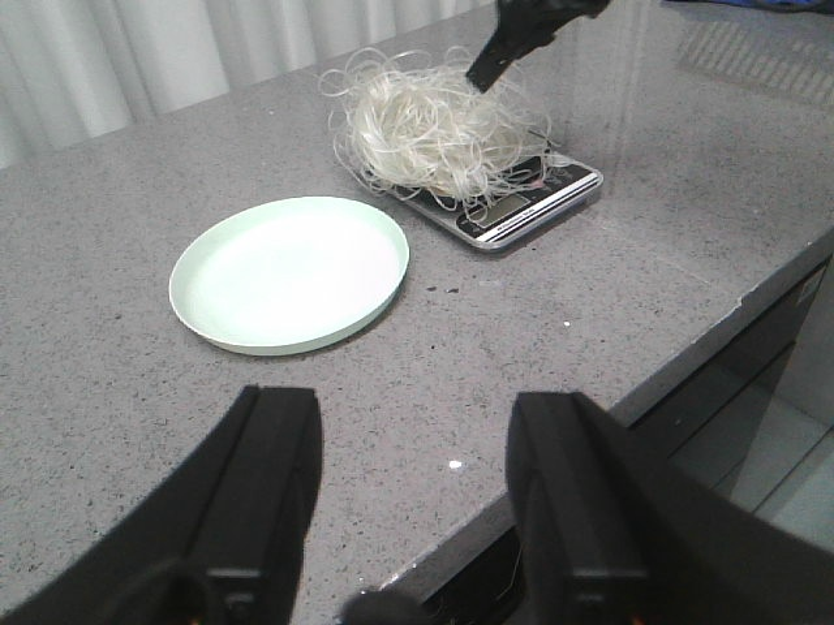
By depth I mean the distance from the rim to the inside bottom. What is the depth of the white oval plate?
0.6 inches
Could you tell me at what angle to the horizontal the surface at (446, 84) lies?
14°
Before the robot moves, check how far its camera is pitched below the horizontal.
42°
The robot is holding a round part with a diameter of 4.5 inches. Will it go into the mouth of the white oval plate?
yes
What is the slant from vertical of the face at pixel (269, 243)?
88°
